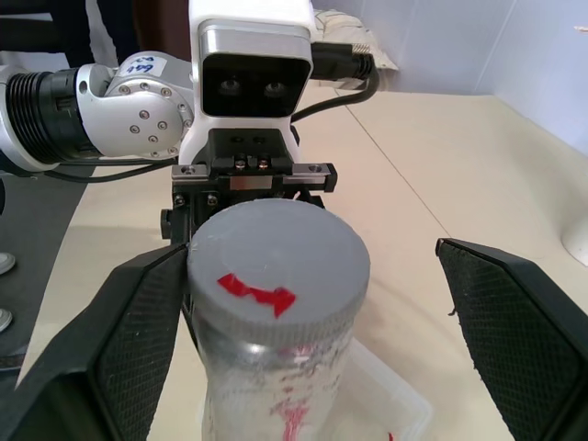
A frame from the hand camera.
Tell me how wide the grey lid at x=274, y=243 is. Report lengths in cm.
My estimate is 4.6 cm.

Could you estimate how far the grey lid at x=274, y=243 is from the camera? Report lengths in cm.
The depth is 10.0 cm.

